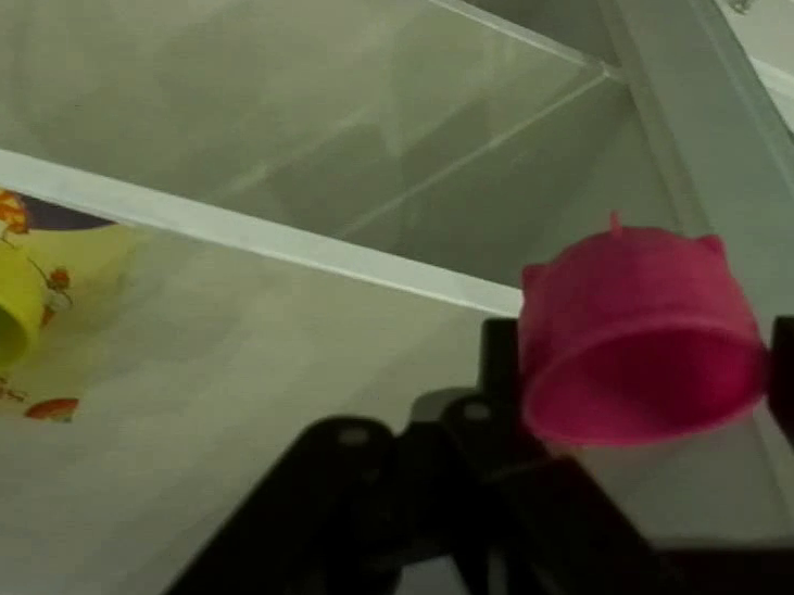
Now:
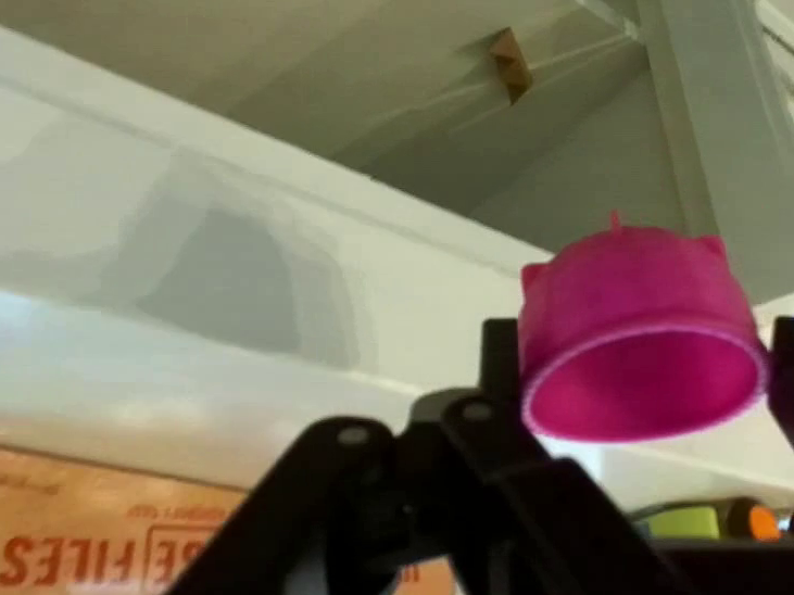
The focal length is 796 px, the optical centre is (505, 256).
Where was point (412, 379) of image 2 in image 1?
out of view
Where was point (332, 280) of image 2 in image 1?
out of view
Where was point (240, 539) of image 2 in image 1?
on the gripper
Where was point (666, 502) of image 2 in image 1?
out of view
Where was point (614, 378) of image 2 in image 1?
moved
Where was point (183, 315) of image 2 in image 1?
out of view
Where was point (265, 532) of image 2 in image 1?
on the gripper
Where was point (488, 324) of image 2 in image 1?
on the gripper
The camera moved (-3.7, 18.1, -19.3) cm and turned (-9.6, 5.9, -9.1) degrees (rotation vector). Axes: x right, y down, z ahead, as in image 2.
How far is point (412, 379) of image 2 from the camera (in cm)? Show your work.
Same point in image 1: out of view, so can't triangulate
Estimated depth: about 26.2 cm
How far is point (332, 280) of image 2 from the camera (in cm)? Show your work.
Same point in image 1: out of view, so can't triangulate
Estimated depth: about 25.8 cm
